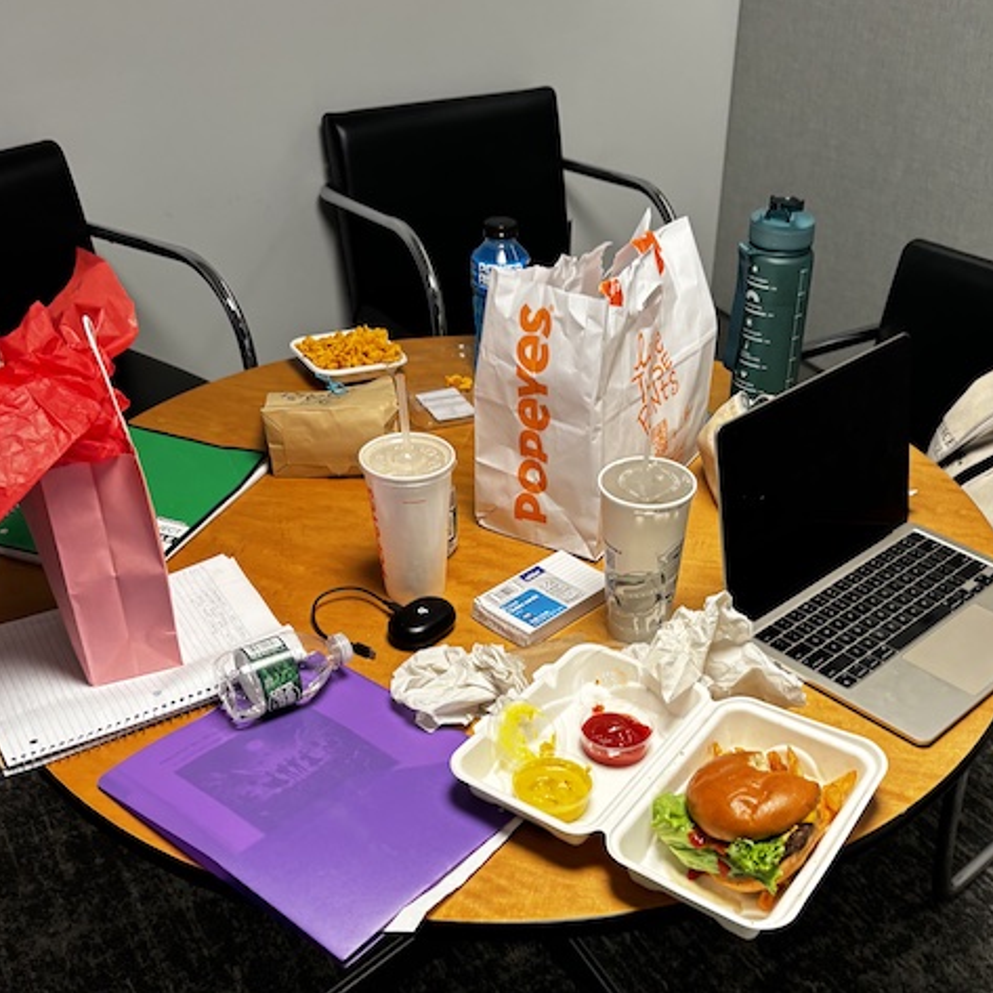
Prompt: quick check: the purple folder at (315, 809) or the silver laptop closer to cam?
Response: the purple folder

Prompt: I'd like the distance from the camera to the open clamshell container at (668, 775).
Response: 1.15 m

Prompt: Guess how far the spiral notebook at (82, 712) is from the lens.
Response: 1.26 m

Prompt: What's the actual width across the popeyes paper bag at (588, 383)?
Response: 0.24 m

Prompt: How long is the silver laptop physically?
Response: 0.36 m

Prompt: In the real world, how wide is the purple folder at (315, 809)?
Response: 0.20 m

Prompt: For this image, determine the depth of the popeyes paper bag at (588, 383).
Response: 1.34 m

